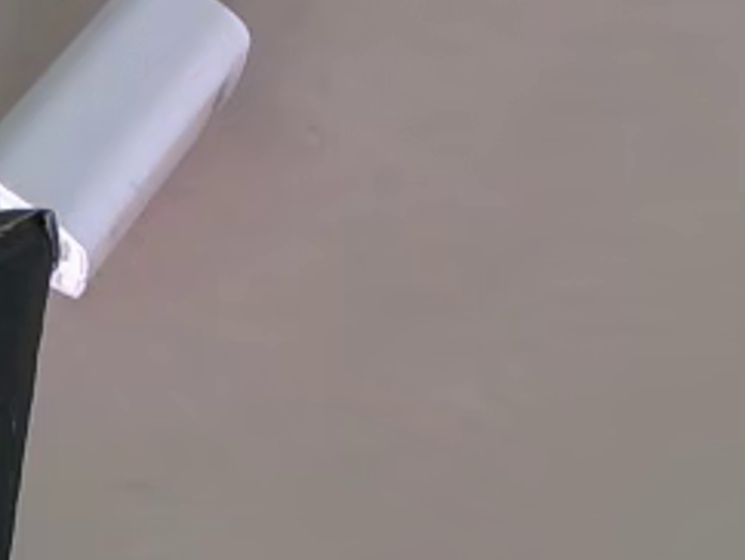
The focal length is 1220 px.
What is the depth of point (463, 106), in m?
0.234
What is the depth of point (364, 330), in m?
0.213
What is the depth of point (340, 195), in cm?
22.0
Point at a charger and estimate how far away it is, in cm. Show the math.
Pixel: (112, 127)
Endpoints: (44, 75), (171, 172)
Span in the image = sqrt((171 - 44)^2 + (172 - 75)^2) = 160 px
Physical span: about 2.6 cm
Depth = focal length * physical span / span in the image = 1220 * 2.6 / 160 = 19.8 cm
